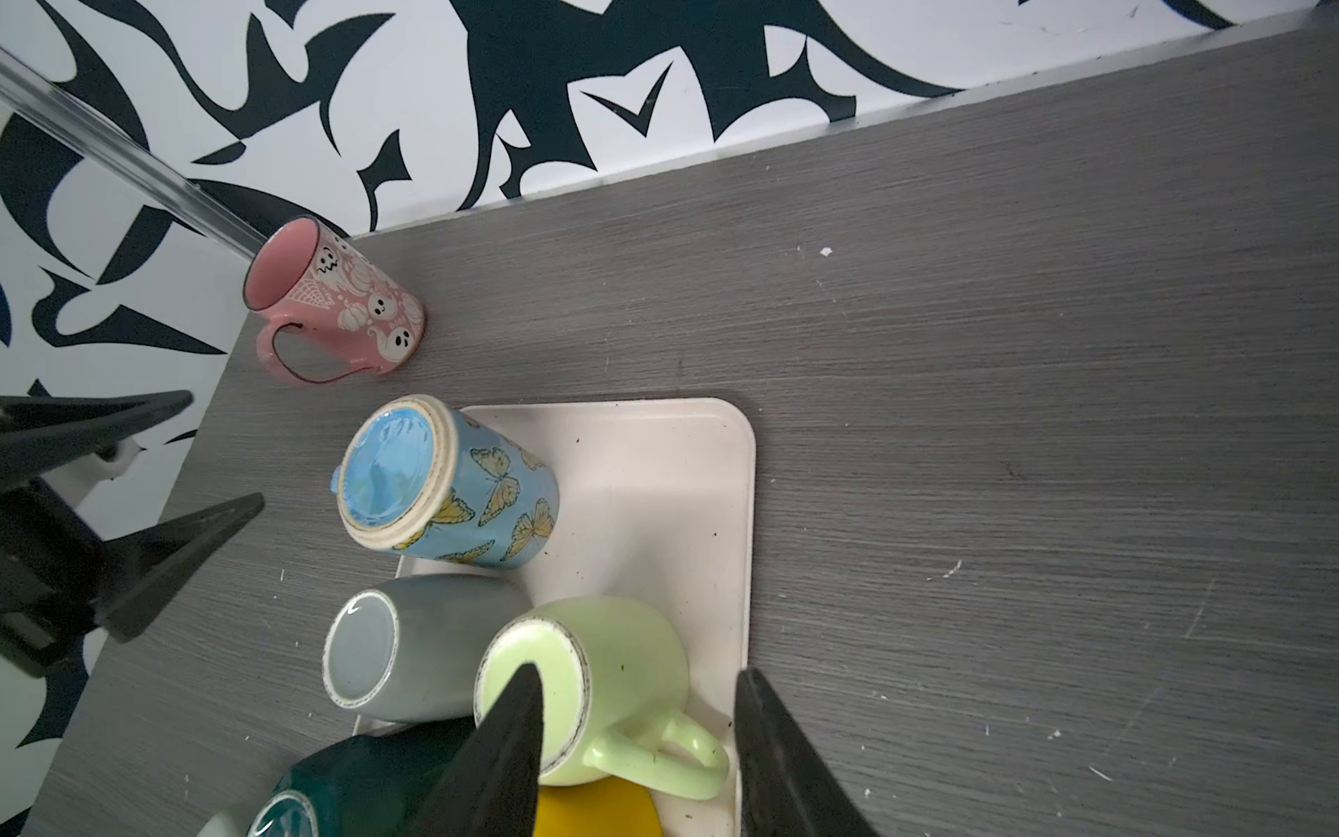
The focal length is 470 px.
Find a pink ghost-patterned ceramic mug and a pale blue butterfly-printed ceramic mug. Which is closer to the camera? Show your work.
Pink ghost-patterned ceramic mug: at (314, 286), depth ~ 37.2 cm
Pale blue butterfly-printed ceramic mug: at (439, 489), depth ~ 24.8 cm
Compare the depths: 24.8 < 37.2
Answer: pale blue butterfly-printed ceramic mug
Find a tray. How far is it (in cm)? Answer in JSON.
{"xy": [653, 463], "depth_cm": 32.9}
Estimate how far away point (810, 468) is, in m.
0.291
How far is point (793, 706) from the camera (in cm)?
25.2
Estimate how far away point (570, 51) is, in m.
0.388
